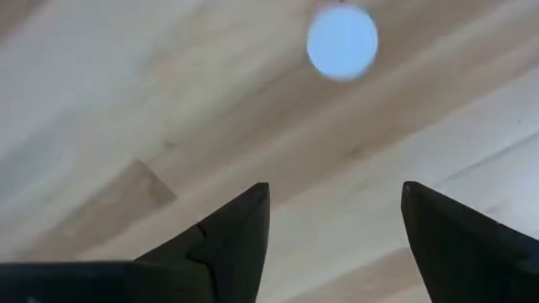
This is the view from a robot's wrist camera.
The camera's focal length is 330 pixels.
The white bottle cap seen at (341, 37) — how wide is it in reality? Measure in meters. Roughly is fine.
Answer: My estimate is 0.03m.
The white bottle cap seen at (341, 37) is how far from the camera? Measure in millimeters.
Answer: Approximately 127mm.
